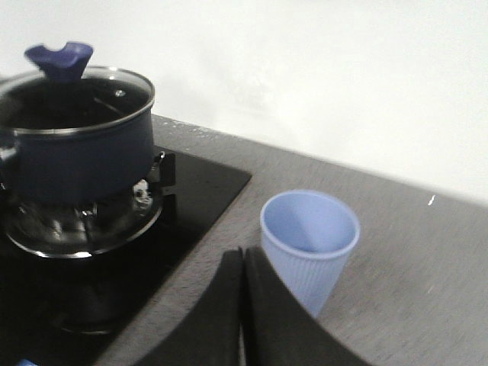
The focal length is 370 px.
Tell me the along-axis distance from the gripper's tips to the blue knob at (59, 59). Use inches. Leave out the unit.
10.4
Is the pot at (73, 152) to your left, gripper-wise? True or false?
True.
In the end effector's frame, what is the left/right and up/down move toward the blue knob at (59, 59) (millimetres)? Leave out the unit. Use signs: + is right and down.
(-173, -48)
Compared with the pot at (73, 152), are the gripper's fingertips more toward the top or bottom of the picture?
Bottom.
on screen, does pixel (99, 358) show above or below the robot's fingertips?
Below.
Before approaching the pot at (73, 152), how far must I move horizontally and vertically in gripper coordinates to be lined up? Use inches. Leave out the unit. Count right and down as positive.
(-5.9, 1.0)
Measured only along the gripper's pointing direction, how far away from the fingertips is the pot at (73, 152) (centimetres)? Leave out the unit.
21.4
